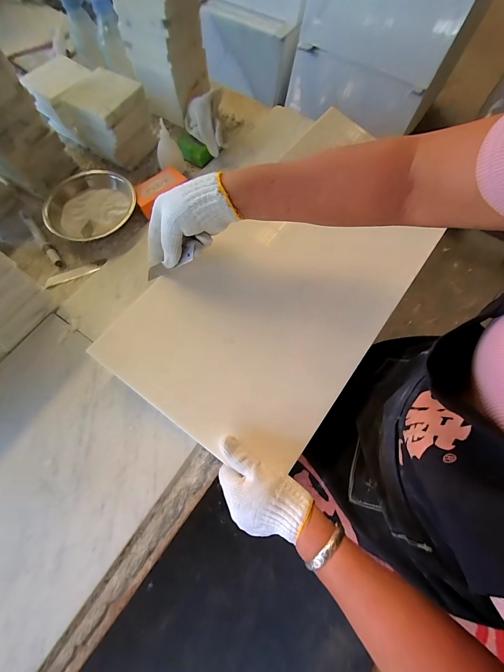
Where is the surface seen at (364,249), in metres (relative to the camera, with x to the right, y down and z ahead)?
(0.183, -0.140, 0.466)

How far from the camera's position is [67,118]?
51.5 centimetres

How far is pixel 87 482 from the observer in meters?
0.34

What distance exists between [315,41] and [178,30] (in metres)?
1.33

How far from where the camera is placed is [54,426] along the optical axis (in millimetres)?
365

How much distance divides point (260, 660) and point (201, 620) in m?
0.24

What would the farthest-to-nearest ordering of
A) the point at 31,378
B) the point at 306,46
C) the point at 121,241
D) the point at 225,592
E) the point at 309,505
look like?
the point at 306,46, the point at 225,592, the point at 121,241, the point at 31,378, the point at 309,505

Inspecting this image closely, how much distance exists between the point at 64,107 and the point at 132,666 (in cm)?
159.3

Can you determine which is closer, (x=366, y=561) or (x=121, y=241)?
(x=366, y=561)

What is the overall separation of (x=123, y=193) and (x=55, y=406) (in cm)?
37.4

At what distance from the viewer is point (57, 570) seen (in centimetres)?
31.3

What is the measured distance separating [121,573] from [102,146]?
26.40 inches

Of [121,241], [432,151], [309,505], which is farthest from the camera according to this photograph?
[121,241]

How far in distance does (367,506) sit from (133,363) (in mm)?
391

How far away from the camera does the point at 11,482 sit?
337mm

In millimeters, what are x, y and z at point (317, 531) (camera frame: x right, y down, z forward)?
(71, 212, 299)

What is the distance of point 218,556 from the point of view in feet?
3.80

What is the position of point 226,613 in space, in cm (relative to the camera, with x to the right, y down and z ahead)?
(-10.0, 106.7, 104.4)

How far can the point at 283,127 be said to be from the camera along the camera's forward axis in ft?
1.76

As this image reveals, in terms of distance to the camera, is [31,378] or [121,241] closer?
[31,378]

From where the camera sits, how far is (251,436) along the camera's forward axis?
0.36m

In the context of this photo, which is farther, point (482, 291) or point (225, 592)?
point (482, 291)

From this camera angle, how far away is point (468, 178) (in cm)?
26.0
